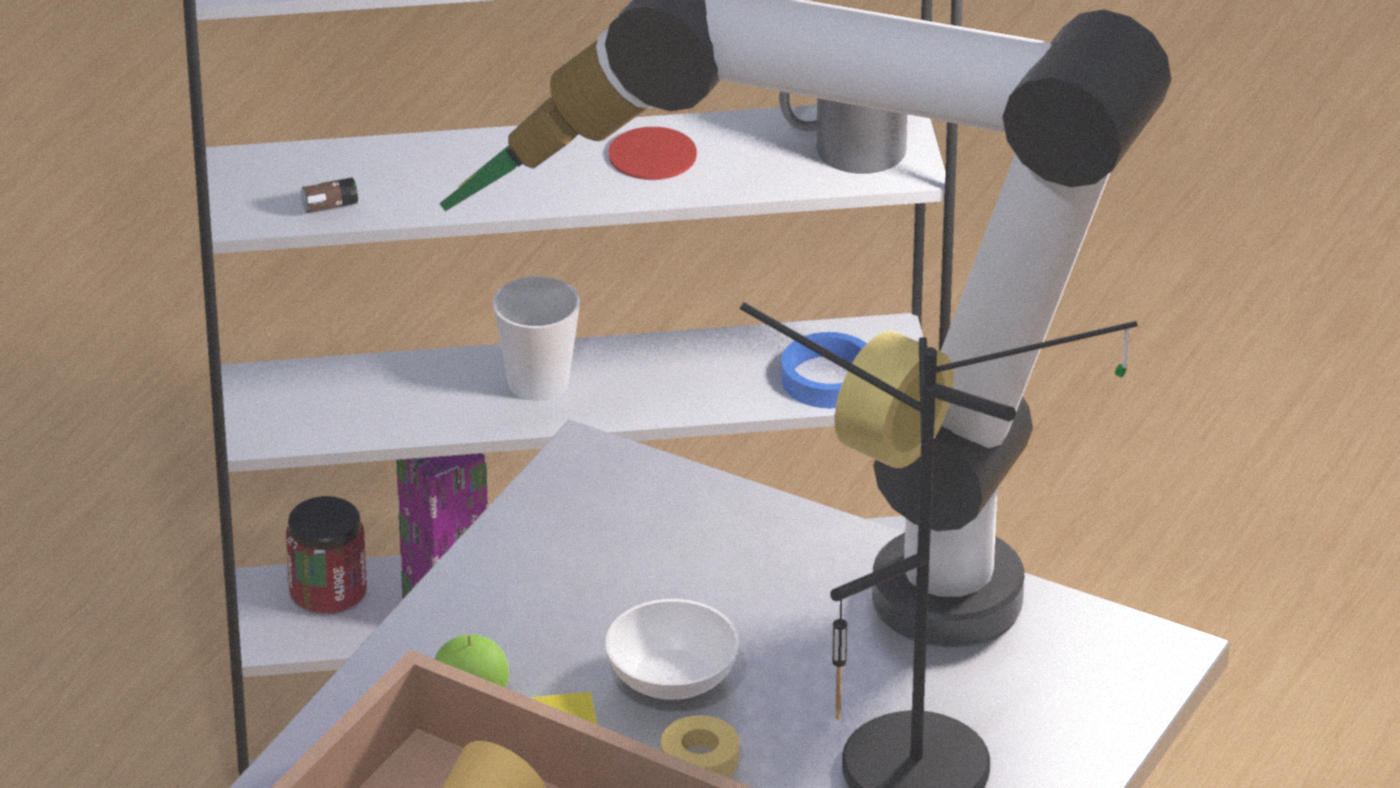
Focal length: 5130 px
I'm wondering how far the spot at pixel (978, 597) is from the bowl near (672, 648). 0.3 m
Give me the depth of the spot at pixel (994, 631). 4.4 m
Please tell me the depth of the screwdriver near (839, 657) as seen from the camera. 4.1 m
